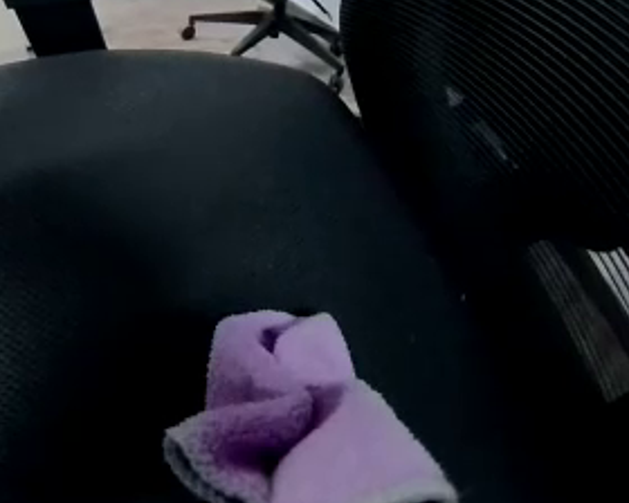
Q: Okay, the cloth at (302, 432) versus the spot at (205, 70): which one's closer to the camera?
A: Pretty sure it's the cloth at (302, 432).
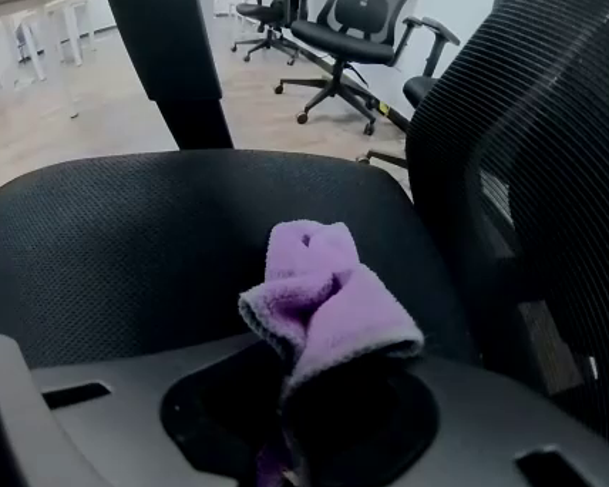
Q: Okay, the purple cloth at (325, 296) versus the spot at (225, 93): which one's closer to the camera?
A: Pretty sure it's the purple cloth at (325, 296).
